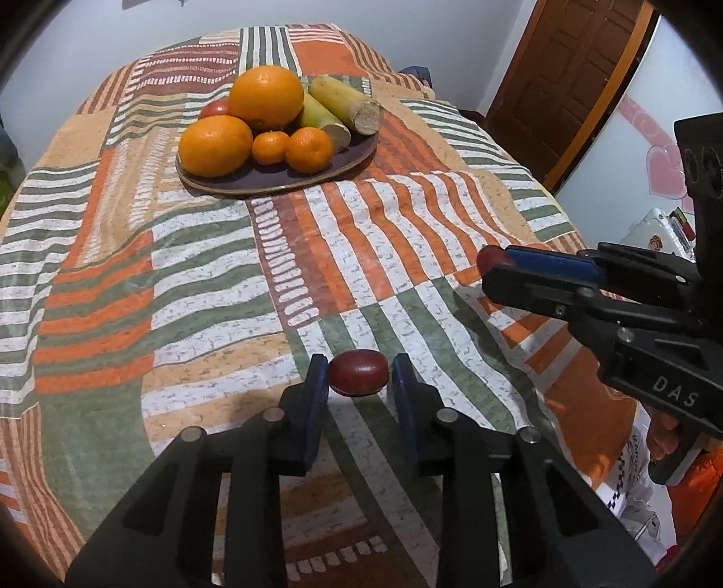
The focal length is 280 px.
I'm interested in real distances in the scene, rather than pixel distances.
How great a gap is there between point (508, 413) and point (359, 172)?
20.1 centimetres

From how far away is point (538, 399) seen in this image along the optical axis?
0.118 m

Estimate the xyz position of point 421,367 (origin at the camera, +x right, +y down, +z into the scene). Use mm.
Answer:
(30, 38, 136)

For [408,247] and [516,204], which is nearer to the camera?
[408,247]

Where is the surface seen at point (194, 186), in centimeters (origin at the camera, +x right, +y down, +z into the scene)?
(-12.8, -8.0, 17.3)

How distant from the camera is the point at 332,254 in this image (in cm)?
16.6

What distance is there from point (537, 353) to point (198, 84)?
20.34 inches

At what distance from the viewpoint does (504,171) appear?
0.254m

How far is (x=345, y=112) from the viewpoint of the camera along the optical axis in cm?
20.7

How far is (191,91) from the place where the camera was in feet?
0.886

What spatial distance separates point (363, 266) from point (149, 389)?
13.8 centimetres

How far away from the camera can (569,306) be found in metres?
0.081

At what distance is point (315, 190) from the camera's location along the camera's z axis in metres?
0.186

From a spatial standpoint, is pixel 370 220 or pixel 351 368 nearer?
pixel 351 368

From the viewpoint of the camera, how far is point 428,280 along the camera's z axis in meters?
0.164

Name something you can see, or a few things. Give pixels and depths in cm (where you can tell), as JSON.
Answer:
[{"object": "dark plate", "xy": [270, 180], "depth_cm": 19.4}, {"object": "dark red plum-like fruit", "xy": [359, 372], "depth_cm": 11.2}, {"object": "wooden door", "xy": [578, 81]}]

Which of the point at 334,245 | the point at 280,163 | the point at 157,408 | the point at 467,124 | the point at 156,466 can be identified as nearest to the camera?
the point at 156,466

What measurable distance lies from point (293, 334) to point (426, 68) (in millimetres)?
1546
